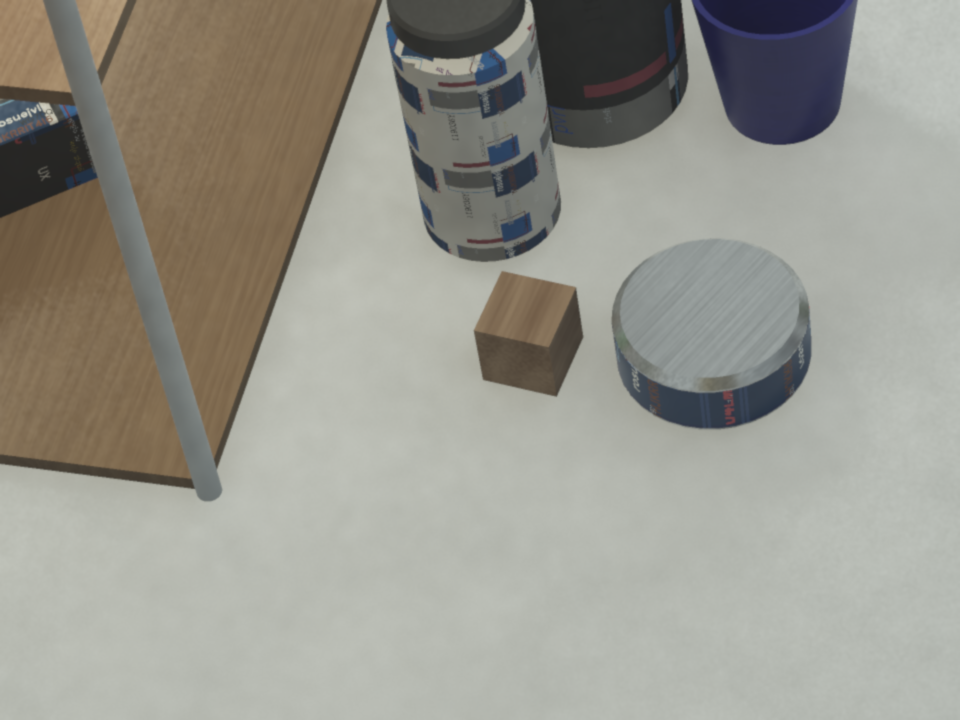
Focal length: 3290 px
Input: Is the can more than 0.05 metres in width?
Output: Yes.
